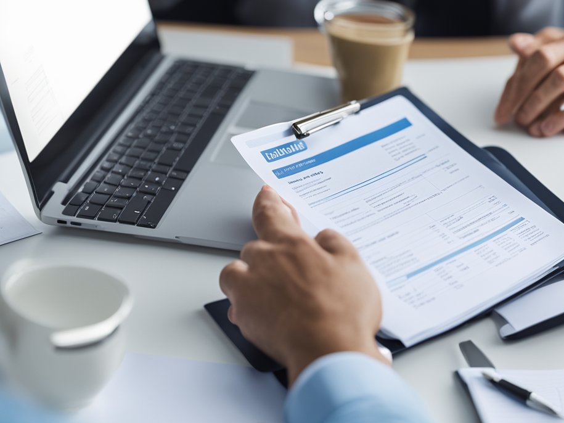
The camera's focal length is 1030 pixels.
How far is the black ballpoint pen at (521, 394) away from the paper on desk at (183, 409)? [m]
0.284 metres
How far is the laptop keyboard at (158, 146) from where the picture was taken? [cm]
112.8 centimetres
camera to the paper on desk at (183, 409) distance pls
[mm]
856 millimetres
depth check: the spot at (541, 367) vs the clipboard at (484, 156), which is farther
the clipboard at (484, 156)
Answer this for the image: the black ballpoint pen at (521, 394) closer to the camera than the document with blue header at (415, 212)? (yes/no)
yes
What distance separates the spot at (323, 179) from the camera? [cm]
104.4 centimetres
